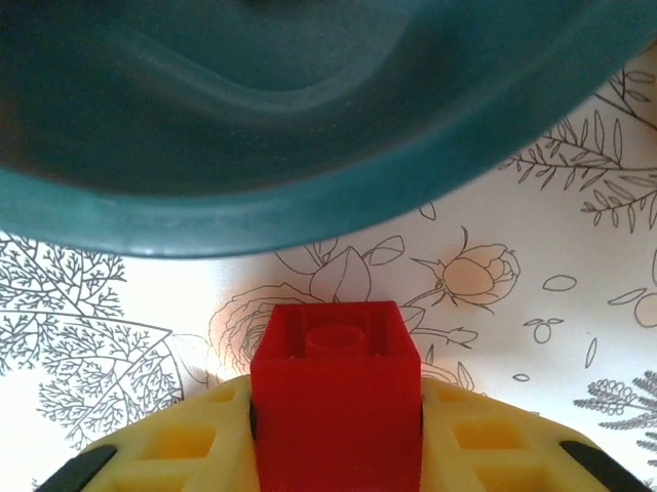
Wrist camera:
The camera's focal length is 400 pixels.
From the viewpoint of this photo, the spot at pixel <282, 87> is 90mm away.
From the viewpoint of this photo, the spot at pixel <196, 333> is 106mm away.
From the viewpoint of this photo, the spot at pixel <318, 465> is 75mm away.
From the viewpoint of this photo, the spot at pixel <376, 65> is 88mm away.
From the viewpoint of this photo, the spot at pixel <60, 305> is 106mm away.
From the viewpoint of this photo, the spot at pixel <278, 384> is 73mm away.
